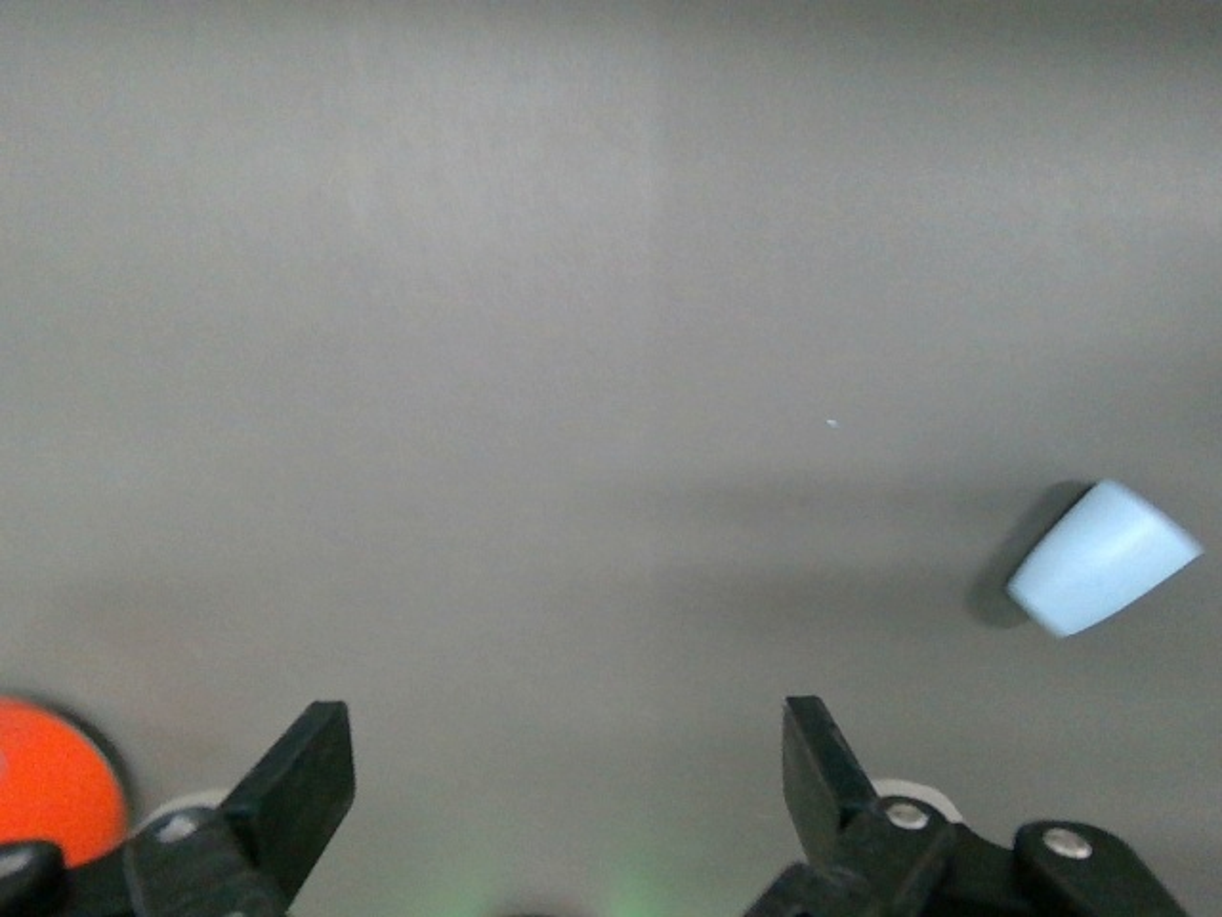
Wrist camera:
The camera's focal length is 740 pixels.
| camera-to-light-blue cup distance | 49.5 cm. |
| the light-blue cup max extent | 10.8 cm. |
